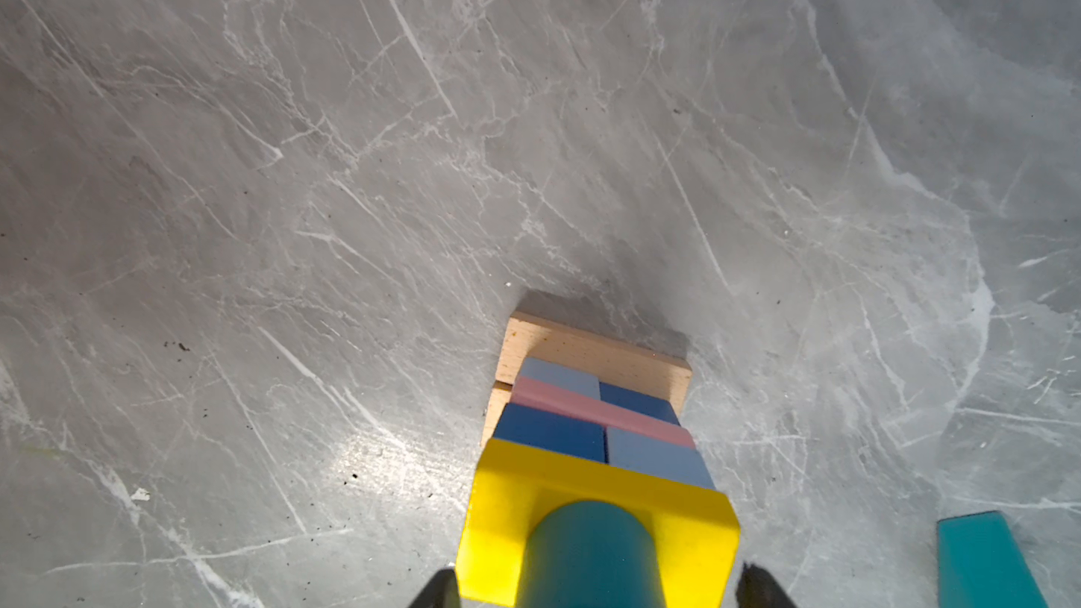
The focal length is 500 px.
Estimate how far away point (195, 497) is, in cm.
21.8
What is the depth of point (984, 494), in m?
0.23
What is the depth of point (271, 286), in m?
0.20
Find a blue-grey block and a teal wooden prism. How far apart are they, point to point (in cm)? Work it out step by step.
Blue-grey block: pixel (539, 370), depth ~ 18.3 cm
Teal wooden prism: pixel (992, 597), depth ~ 21.1 cm
Gap across the image ~ 20.9 cm
Depth gap = 21.1 - 18.3 = 2.8 cm
Total distance = sqrt(gap across the image**2 + depth gap**2) = sqrt(20.9**2 + 2.8**2) = 21.1 cm
